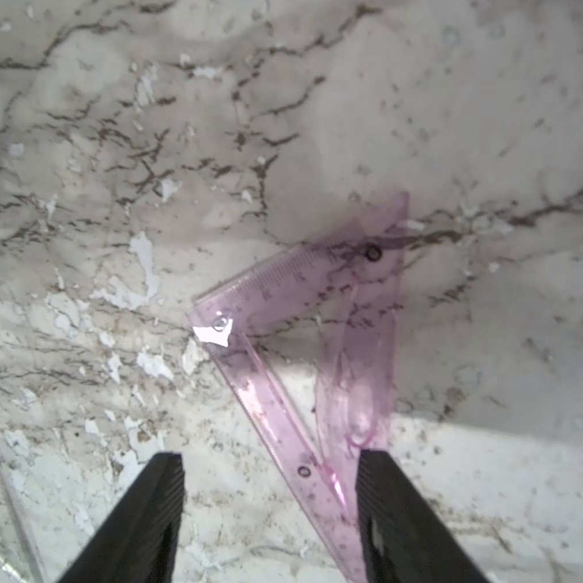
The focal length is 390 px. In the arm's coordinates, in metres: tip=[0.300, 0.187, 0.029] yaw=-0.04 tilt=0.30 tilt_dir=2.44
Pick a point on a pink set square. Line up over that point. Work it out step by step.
Pink set square: pixel (321, 345)
Going straight down, the gripper lands at: (281, 412)
Offset right in the image ≈ 0.011 m
Offset up in the image ≈ 0.023 m
Image right, in the arm's axes = (cos(yaw), sin(yaw)) = (cos(-0.04), sin(-0.04)) = (0.999, -0.040)
Image up, in the arm's axes = (-sin(yaw), cos(yaw)) = (0.040, 0.999)
Move = offset right × image right + offset up × image up = 0.011 × (0.999, -0.040) + 0.023 × (0.040, 0.999) = (0.012, 0.023) m
Target = tip + move = (0.300, 0.187) + (0.012, 0.023) = (0.312, 0.210) m
Distance to move = √(0.012² + 0.023²) = 0.026 m
Already lined up (within 0.02 m)? 0.026 ≥ 0.02, so no
